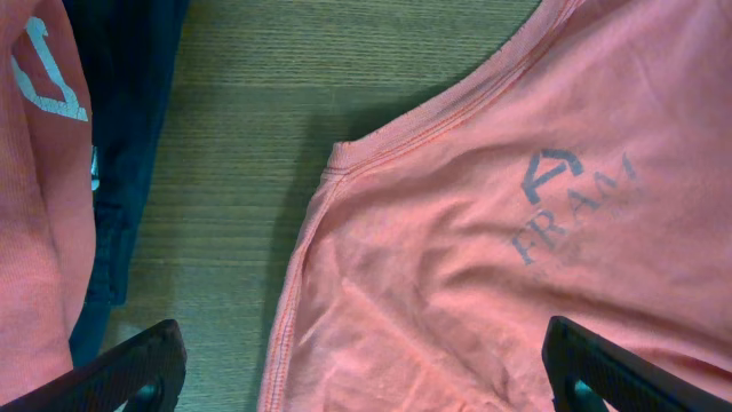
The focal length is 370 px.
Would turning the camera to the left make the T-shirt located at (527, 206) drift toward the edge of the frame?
yes
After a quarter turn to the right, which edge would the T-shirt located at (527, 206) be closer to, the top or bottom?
bottom
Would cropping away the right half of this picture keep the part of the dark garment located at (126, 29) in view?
yes
